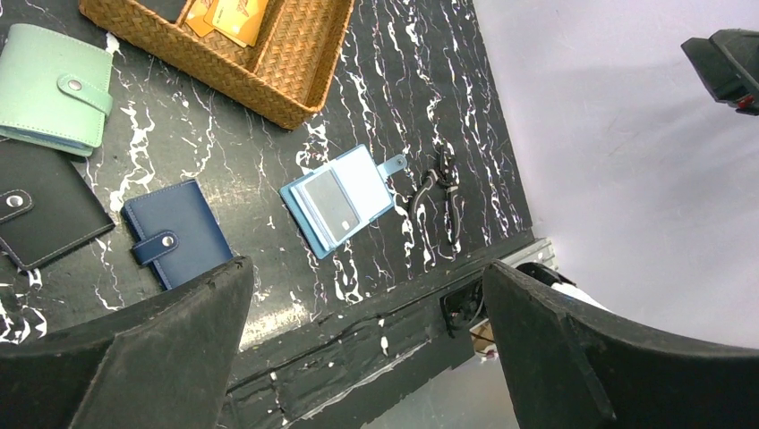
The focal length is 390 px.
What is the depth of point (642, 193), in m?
0.714
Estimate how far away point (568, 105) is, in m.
0.776
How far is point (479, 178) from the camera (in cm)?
75.4
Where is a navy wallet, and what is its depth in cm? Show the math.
Location: (174, 232)
Endpoints: (133, 252), (212, 214)
Span in the image = sqrt((212 - 133)^2 + (252 - 214)^2) = 88 px
Actual span ≈ 8.2 cm
Depth = focal length * actual span / span in the image = 390 * 8.2 / 88 = 36.3 cm
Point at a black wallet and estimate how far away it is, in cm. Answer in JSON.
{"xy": [40, 210], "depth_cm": 32.2}
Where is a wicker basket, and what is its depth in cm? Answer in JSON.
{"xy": [224, 76], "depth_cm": 42.0}
